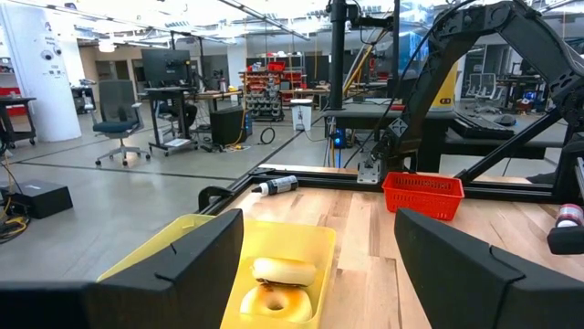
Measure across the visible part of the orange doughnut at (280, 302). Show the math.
True span ≈ 7.8 cm
Edge pixels: (246, 296), (311, 307)
Span in the image = √((311 − 246)² + (307 − 296)²) = 66 px
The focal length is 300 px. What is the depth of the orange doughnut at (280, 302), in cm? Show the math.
Depth = focal length × true span ÷ span in the image = 300 × 7.8 ÷ 66 = 35.5 cm
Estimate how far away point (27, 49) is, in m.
4.552
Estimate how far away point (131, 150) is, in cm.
439.2
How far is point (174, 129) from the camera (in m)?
5.146
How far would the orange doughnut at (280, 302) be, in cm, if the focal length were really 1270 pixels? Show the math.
Depth = focal length × true span ÷ span in the image = 1270 × 7.8 ÷ 66 = 150.1 cm
